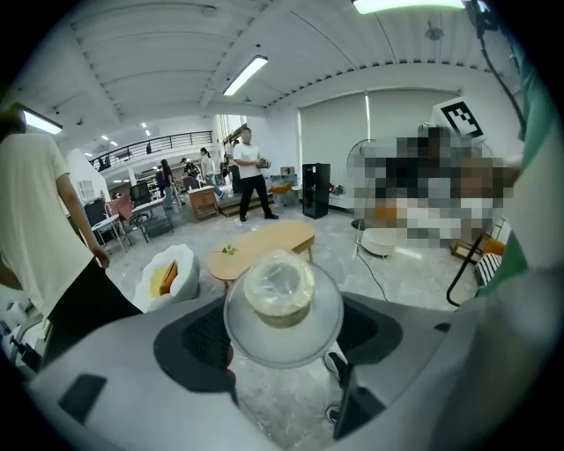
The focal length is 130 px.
As far as I can tell, the surface at <390, 243> is 1.38 meters from the camera.
The camera sees the surface at <360, 260> at a depth of 1.49 meters.
Of the surface at <250, 190> and the surface at <247, 163>, the one farther from the camera is the surface at <250, 190>.
The range offset of the surface at <325, 134> beyond the surface at <187, 236> is 0.36 meters.
